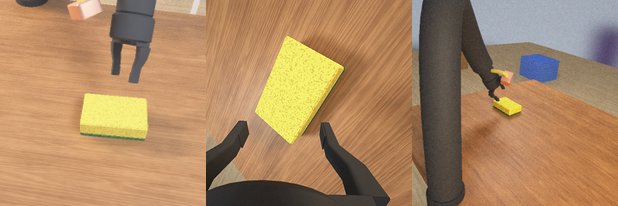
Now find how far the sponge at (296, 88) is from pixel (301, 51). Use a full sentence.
In the real scene, pixel (301, 51) and the sponge at (296, 88) are separated by 40 millimeters, point to point.
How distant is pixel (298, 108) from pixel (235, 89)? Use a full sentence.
Measured in 3D, the distance from pixel (235, 89) to pixel (298, 108) is 156 millimeters.
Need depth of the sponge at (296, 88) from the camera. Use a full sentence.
Measured from the camera, the sponge at (296, 88) is 148 millimeters away.
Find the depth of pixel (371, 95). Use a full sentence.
In this image, the depth of pixel (371, 95) is roughly 150 millimeters.
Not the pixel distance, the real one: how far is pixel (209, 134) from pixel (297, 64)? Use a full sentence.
From pixel (209, 134) to pixel (297, 64) it is 2288 millimeters.
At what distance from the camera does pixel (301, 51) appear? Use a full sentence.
The range from the camera to pixel (301, 51) is 140 millimeters.
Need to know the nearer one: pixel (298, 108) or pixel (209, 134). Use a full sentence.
Of the two, pixel (298, 108) and pixel (209, 134), the one nearest the camera is pixel (298, 108).
